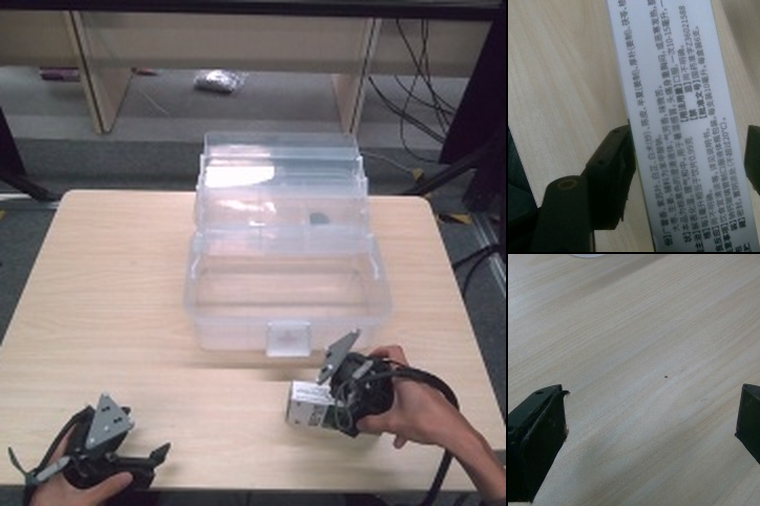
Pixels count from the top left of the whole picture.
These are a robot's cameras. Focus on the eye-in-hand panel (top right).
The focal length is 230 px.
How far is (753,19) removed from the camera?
0.481ft

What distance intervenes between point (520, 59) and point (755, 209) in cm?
18.7

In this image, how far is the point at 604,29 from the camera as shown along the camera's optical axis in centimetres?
15.7

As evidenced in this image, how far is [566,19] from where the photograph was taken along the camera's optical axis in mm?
160

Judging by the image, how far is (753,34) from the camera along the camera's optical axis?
147 mm

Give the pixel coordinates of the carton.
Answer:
[667,79]

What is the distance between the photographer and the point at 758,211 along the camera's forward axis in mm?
145

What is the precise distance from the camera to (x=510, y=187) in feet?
0.869

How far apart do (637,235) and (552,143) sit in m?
0.083

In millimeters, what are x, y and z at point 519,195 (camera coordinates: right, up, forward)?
(-121, -75, 264)

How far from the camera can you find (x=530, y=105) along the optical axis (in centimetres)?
16.1

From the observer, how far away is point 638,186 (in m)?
0.152

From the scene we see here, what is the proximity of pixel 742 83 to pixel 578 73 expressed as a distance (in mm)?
111

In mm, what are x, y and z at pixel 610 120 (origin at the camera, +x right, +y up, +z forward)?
(-15, 4, 156)

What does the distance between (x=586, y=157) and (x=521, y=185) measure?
0.154m
